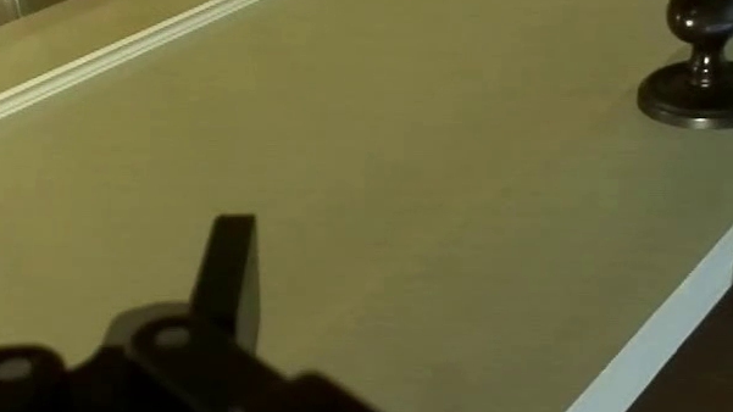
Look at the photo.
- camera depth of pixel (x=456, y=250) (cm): 40
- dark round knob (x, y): (x=709, y=15)
